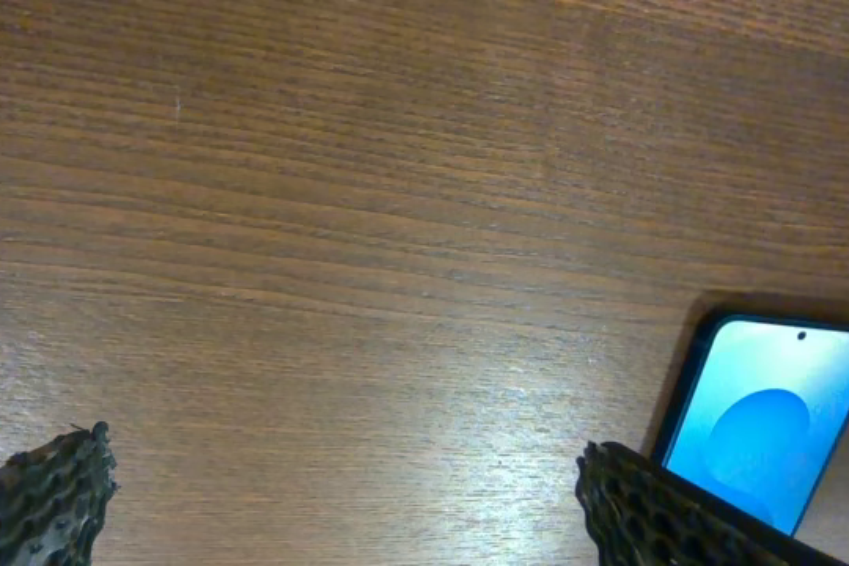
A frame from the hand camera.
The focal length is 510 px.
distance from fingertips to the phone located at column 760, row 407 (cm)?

19.6 cm.

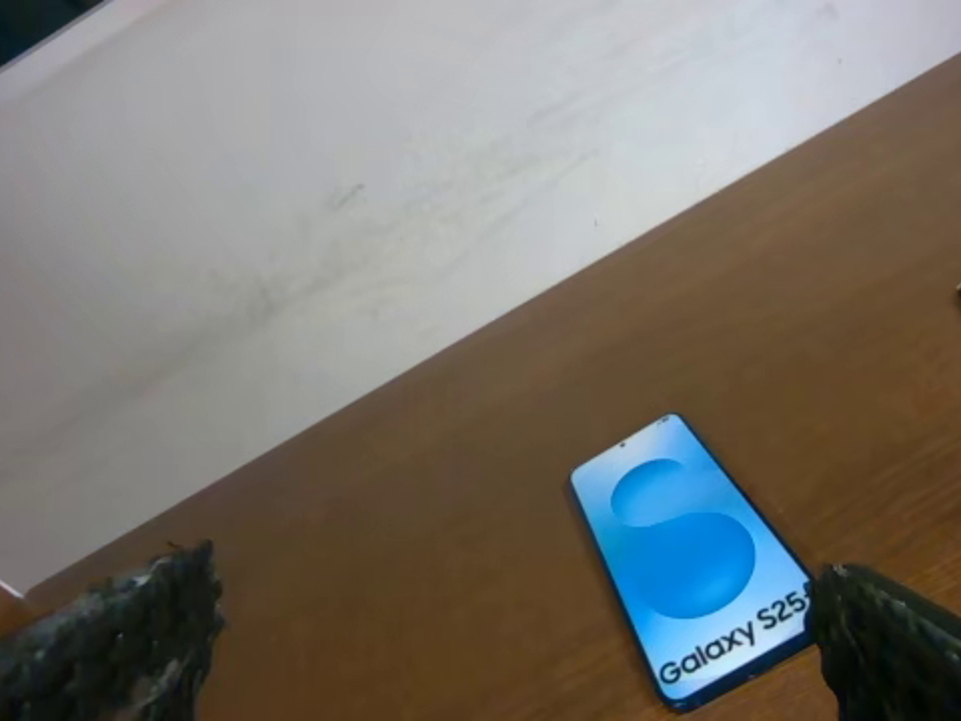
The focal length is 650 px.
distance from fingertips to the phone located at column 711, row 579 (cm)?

21.3 cm.

